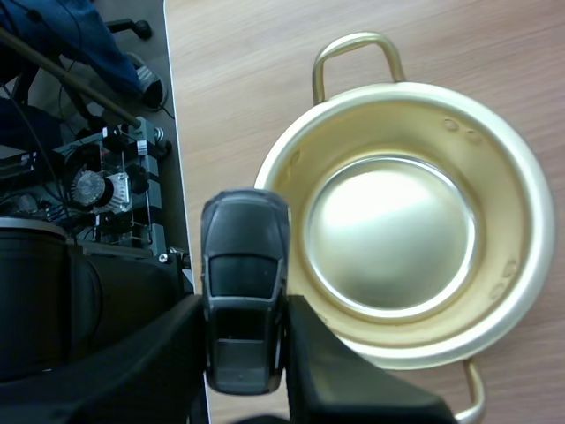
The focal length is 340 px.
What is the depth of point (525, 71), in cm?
22.2
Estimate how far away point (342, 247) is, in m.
0.245
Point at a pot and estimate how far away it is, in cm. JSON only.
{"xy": [417, 194], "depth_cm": 23.3}
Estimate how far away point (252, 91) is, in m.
0.303
